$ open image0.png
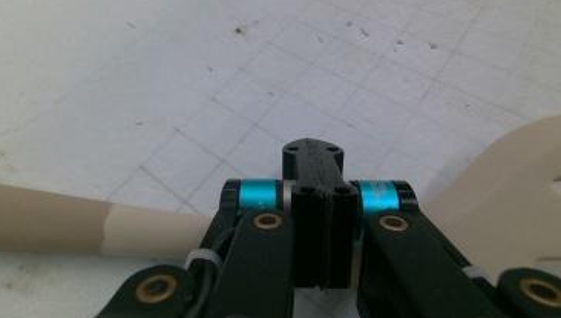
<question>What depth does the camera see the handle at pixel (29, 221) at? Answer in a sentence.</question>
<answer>The distance between the lens and the handle at pixel (29, 221) is 3.5 inches.</answer>
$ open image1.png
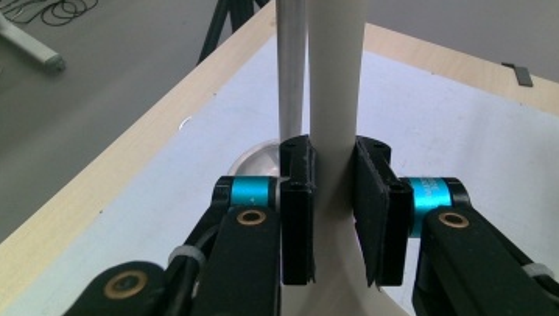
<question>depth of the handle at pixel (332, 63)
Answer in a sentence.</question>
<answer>The estimated depth of the handle at pixel (332, 63) from the camera is 3.4 inches.</answer>
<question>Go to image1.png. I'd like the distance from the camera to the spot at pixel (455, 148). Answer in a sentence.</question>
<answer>The image puts the spot at pixel (455, 148) at a depth of 16.1 inches.</answer>
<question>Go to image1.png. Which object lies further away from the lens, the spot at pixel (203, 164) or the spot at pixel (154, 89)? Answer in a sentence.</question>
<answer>As for the spot at pixel (203, 164) and the spot at pixel (154, 89), the farther away is the spot at pixel (154, 89).</answer>
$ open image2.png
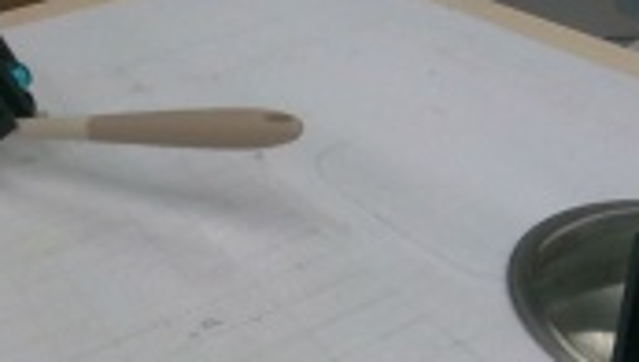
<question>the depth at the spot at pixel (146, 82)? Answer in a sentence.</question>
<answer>The camera sees the spot at pixel (146, 82) at a depth of 22.0 inches.</answer>
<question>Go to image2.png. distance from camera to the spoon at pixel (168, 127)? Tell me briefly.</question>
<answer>The spoon at pixel (168, 127) sits 15.4 inches from the camera.</answer>
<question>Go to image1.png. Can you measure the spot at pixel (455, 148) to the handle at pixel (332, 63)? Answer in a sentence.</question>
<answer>The 3D distance between the spot at pixel (455, 148) and the handle at pixel (332, 63) comes to 15.2 inches.</answer>
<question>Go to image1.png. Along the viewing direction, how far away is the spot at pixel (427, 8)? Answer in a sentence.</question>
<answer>In camera coordinates, the spot at pixel (427, 8) has a depth of 67.2 inches.</answer>
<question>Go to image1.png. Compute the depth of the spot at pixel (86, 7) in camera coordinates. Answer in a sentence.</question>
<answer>The camera is separated from the spot at pixel (86, 7) by 68.3 inches.</answer>
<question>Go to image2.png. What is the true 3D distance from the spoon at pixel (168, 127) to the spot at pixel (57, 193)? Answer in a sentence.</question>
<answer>The direct distance between the spoon at pixel (168, 127) and the spot at pixel (57, 193) works out to 3.5 inches.</answer>
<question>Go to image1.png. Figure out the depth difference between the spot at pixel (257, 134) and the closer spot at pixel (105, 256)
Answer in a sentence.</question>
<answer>Relative to the camera, the spot at pixel (257, 134) is deeper than the spot at pixel (105, 256) by 3.4 inches.</answer>
